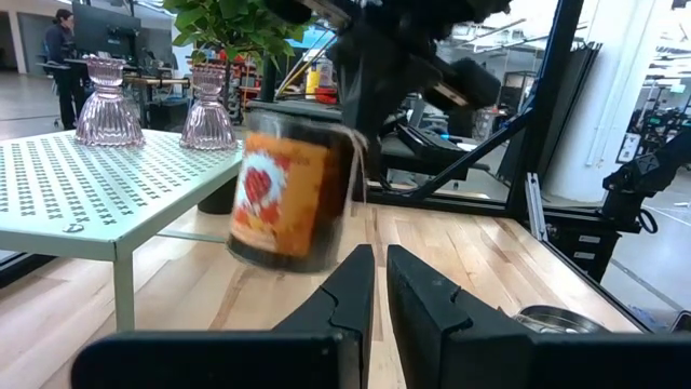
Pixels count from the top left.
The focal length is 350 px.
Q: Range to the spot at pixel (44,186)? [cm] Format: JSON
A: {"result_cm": 24}
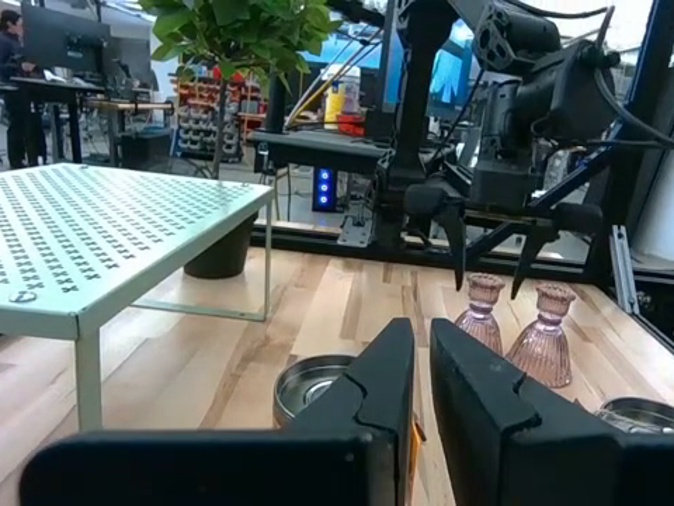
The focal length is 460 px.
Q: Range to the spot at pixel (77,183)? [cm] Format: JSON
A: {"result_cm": 41}
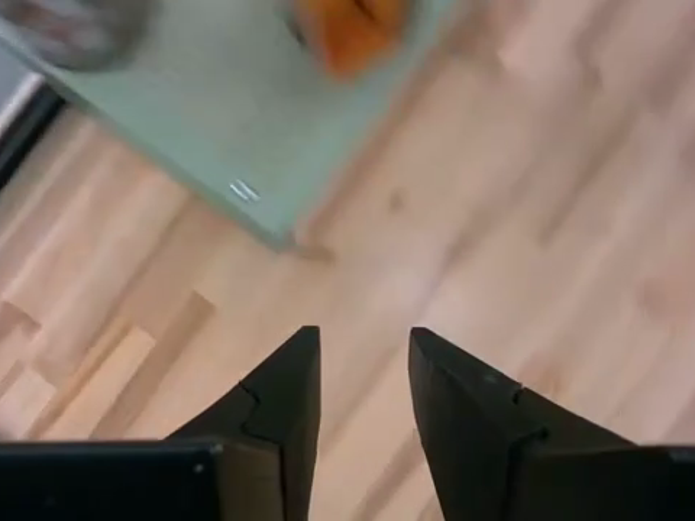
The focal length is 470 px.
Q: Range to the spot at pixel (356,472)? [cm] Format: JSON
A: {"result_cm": 40}
